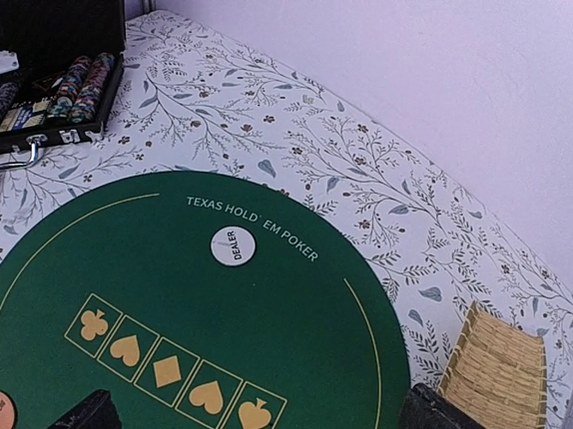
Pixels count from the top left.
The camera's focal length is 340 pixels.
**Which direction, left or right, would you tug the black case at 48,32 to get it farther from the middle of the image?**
left

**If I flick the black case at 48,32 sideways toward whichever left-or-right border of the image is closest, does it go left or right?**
left

